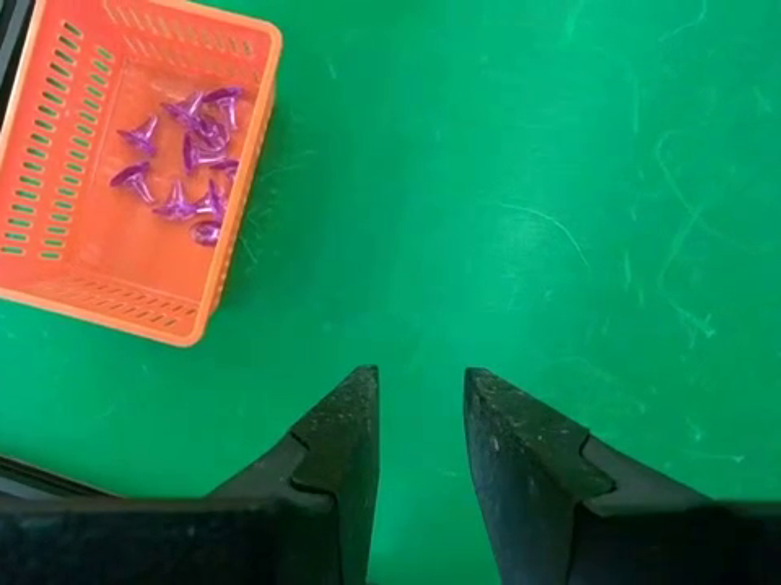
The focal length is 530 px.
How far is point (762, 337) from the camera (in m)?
0.29
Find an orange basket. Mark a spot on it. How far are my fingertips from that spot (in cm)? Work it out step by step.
Where the fingertips would meet: pixel (424, 390), depth ≈ 11.0 cm
Orange basket: pixel (75, 254), depth ≈ 29.0 cm
Ahead = object depth − fingertip depth = 29.0 − 11.0 = 18.0 cm
Right of the fingertips ≈ -17.6 cm
Down from the fingertips ≈ -4.4 cm
Straight-line distance = √(ahead² + right² + down²) = √(18.0² + (-17.6)² + (-4.4)²) = 25.6 cm
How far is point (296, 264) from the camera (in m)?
0.29
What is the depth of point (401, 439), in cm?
29.5
